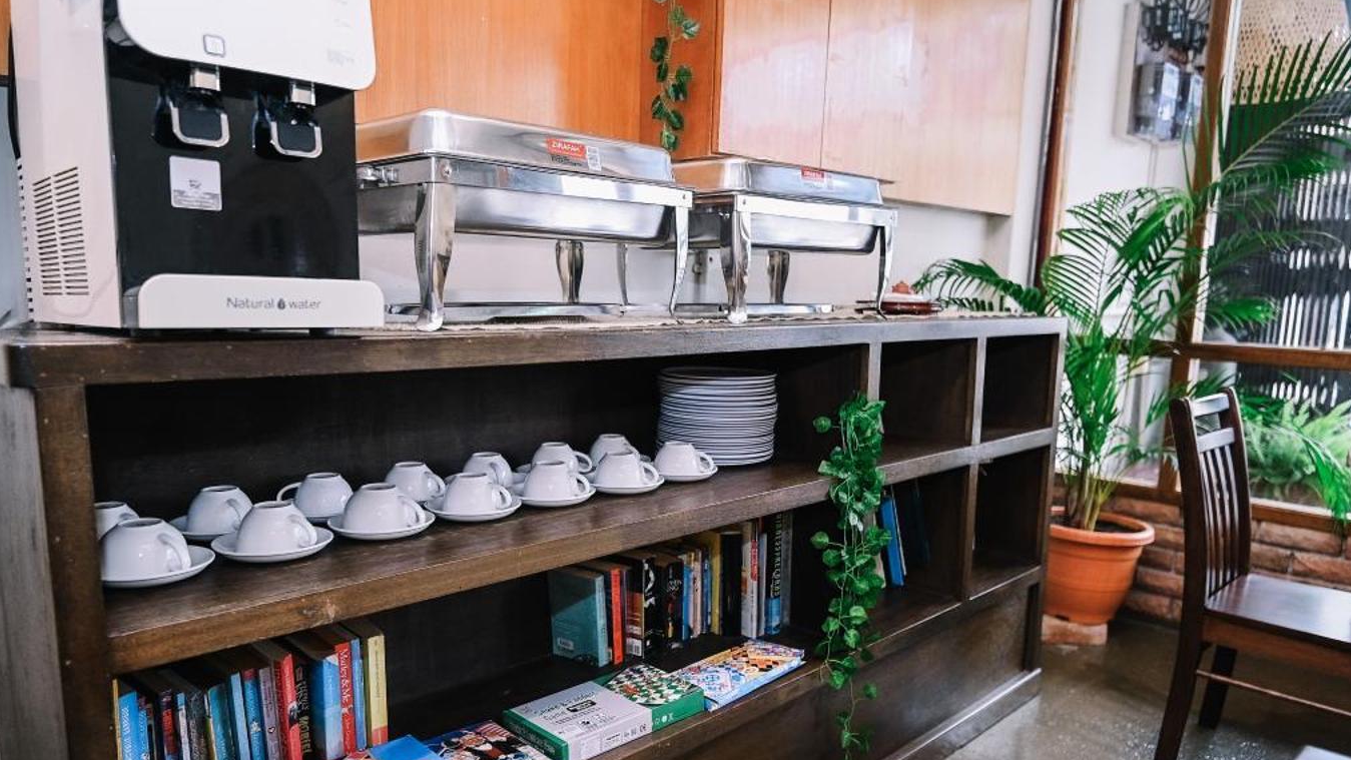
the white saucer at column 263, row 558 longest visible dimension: 0.14 metres
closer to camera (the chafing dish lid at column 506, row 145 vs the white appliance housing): the white appliance housing
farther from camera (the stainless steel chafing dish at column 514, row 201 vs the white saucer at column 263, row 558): the stainless steel chafing dish
